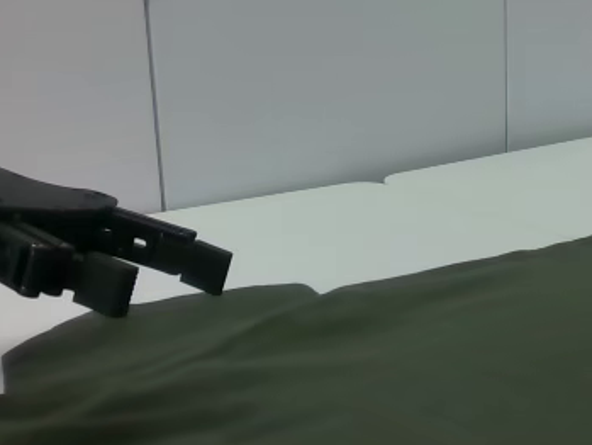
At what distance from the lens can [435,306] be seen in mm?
613

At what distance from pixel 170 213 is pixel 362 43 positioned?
0.251m

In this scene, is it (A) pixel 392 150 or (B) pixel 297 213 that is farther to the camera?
(A) pixel 392 150

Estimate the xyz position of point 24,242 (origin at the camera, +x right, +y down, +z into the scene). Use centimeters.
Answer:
(-11.6, 0.8, 45.4)

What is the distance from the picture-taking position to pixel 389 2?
99.3cm

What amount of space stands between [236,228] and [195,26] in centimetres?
19.2

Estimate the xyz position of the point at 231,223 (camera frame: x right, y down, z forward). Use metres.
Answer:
(-0.054, 0.001, 0.865)

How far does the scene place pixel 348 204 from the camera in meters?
0.901

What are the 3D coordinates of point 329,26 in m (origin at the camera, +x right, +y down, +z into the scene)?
(0.032, -0.186, 0.967)

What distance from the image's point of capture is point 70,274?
18.23 inches

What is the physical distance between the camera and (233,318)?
2.018 feet

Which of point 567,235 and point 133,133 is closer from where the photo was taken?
point 567,235

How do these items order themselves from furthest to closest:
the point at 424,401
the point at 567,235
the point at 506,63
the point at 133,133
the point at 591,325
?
the point at 506,63 > the point at 133,133 > the point at 567,235 > the point at 591,325 > the point at 424,401

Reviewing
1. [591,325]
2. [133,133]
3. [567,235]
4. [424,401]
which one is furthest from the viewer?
[133,133]

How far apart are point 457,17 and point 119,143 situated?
37.3 cm

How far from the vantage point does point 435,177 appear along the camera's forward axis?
98.6cm

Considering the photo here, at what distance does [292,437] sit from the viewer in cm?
45.7

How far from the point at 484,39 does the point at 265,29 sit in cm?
25.5

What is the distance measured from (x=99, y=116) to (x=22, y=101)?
6.3cm

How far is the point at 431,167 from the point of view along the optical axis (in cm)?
105.2

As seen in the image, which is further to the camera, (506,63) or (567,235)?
(506,63)

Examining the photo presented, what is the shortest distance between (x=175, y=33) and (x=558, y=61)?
44.9 cm

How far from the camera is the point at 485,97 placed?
3.526ft
